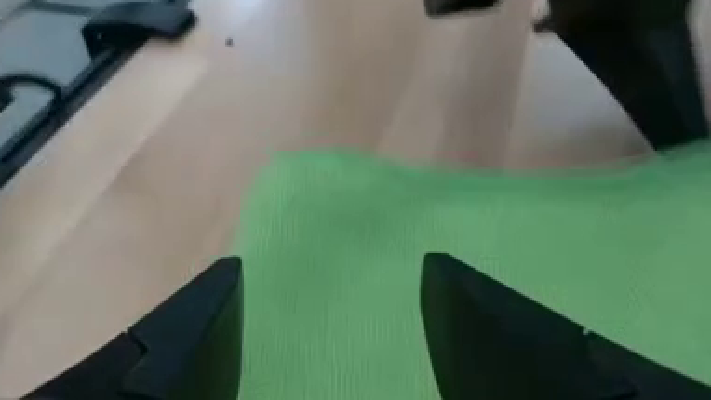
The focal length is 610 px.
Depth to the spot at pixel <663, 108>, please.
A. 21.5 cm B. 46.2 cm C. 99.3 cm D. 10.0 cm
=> A
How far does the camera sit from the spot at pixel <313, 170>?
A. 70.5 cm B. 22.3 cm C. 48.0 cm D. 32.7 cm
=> B
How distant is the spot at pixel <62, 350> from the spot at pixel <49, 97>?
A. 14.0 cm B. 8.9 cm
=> A
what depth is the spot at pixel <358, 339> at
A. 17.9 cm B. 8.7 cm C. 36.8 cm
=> A
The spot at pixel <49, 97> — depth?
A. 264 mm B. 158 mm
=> A
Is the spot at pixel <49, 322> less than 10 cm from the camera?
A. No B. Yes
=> A
